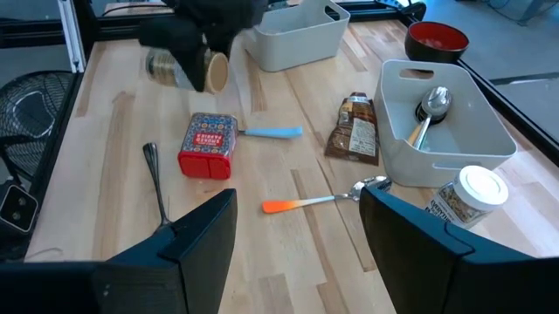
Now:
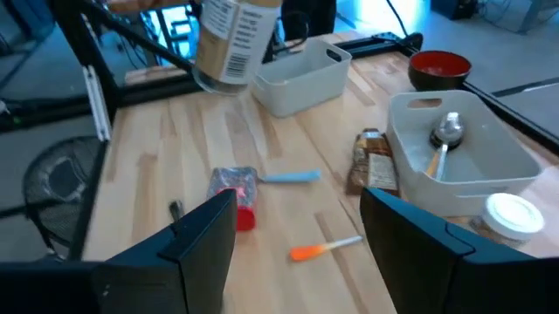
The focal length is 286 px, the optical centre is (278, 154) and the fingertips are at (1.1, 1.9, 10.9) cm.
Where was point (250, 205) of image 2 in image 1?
[226, 154]
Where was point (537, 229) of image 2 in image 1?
[501, 202]
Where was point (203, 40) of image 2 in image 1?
out of view
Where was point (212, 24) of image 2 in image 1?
out of view
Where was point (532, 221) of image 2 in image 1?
[496, 194]
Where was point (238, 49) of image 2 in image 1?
out of view
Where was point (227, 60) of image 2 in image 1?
out of view
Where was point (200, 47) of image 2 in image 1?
out of view
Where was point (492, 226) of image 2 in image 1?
[460, 196]
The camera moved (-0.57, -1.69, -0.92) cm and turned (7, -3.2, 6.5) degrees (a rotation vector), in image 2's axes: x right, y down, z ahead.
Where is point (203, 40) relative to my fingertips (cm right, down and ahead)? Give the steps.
Match in image 1: out of view, so can't triangulate
Depth by eye ≈ 23.2 cm
Right of the camera ≈ -6.1 cm
Down from the camera ≈ -9.4 cm
Offset = (right, down, depth) − fingertips = (-6.1, -9.4, 23.2) − (1.1, 1.9, 10.9) = (-7.2, -11.3, 12.3) cm
If I closed now, would that point be between the fingertips? no
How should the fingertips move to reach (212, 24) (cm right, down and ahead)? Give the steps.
Match in image 1: out of view, so can't triangulate
Depth by eye ≈ 22.1 cm
Right of the camera ≈ -5.1 cm
Down from the camera ≈ -10.2 cm
Offset = (right, down, depth) − fingertips = (-5.1, -10.2, 22.1) − (1.1, 1.9, 10.9) = (-6.2, -12.1, 11.2) cm
If I closed now, would that point be between the fingertips? no
